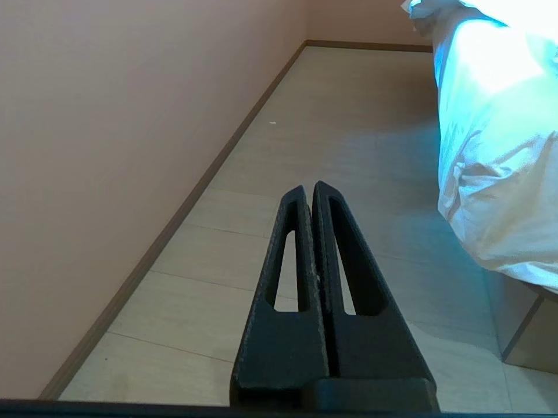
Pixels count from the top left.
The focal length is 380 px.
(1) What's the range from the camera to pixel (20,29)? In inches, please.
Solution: 21.3 in
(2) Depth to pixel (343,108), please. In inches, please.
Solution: 67.2 in
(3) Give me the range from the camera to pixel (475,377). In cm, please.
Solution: 76.3 cm
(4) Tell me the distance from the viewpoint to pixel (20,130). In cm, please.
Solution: 56.5 cm
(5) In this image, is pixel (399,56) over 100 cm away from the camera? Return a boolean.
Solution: True
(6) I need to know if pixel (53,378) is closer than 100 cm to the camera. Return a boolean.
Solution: True
